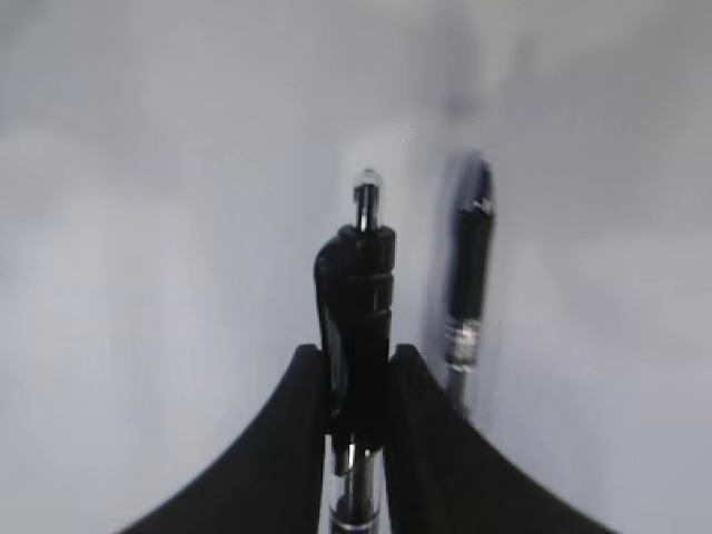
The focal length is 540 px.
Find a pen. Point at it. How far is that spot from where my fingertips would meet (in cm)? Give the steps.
Where the fingertips would meet: pixel (352, 360), depth: about 12.1 cm
Pen: pixel (475, 203), depth: about 18.3 cm
Ahead = object depth - fingertip depth = 18.3 - 12.1 = 6.2 cm
Right of the fingertips: about 4.1 cm
Down from the fingertips: about -4.0 cm
Total distance = sqrt(ahead^2 + right^2 + down^2) = sqrt(6.2^2 + 4.1^2 + (-4.0)^2) = 8.4 cm
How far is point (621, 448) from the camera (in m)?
0.214
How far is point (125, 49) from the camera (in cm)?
16.9
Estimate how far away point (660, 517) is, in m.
0.224
